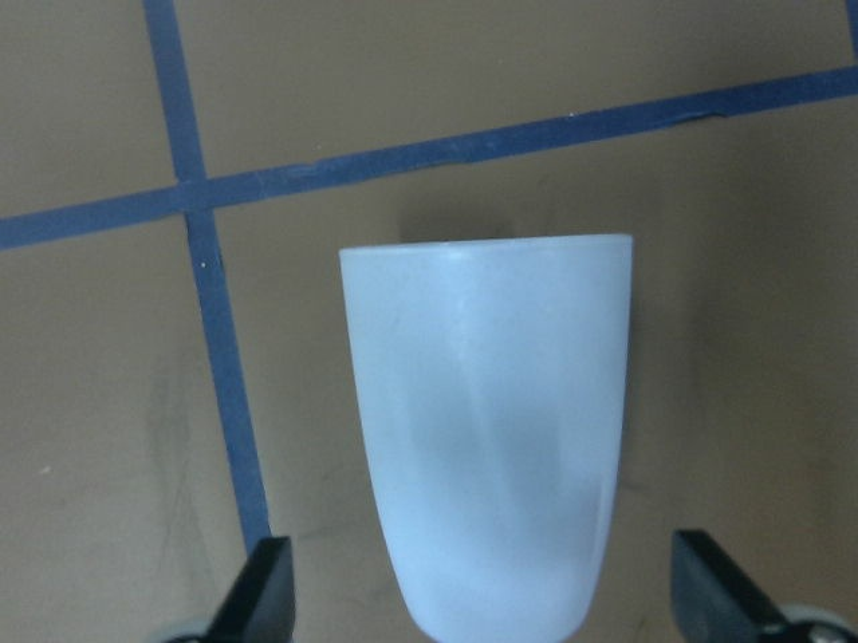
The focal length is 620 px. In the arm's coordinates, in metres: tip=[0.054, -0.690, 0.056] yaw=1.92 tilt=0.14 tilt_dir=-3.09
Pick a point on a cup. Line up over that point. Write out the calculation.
Cup: pixel (489, 344)
Going straight down, the gripper lands at: (470, 524)
Error right in the image: about 0.006 m
Error up in the image: about 0.052 m
Image right, in the arm's axes = (cos(yaw), sin(yaw)) = (cos(1.92), sin(1.92)) = (-0.342, 0.940)
Image up, in the arm's axes = (-sin(yaw), cos(yaw)) = (-0.940, -0.342)
Move = error right * image right + error up * image up = 0.006 * (-0.342, 0.940) + 0.052 * (-0.940, -0.342) = (-0.051, -0.012) m
Target = tip + move = (0.054, -0.690) + (-0.051, -0.012) = (0.003, -0.702) m
Distance to move = sqrt((-0.051)^2 + (-0.012)^2) = 0.052 m
Lined up already (within 0.02 m)? 0.052 >= 0.02, so no
